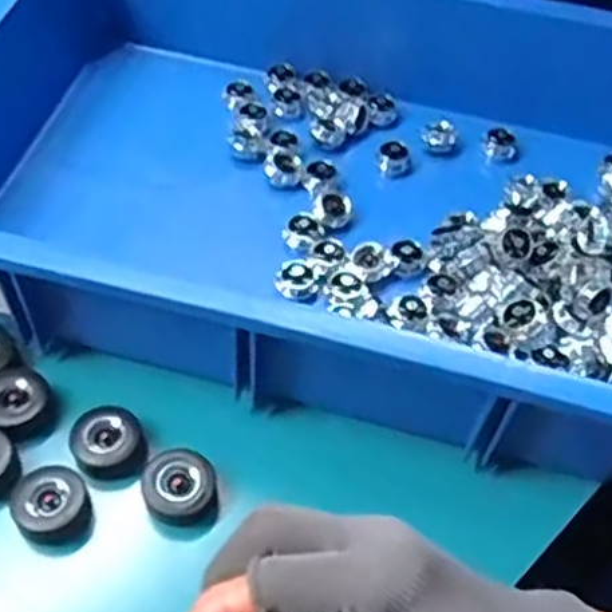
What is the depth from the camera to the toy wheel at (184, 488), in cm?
43.1
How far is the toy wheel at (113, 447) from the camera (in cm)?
44.5
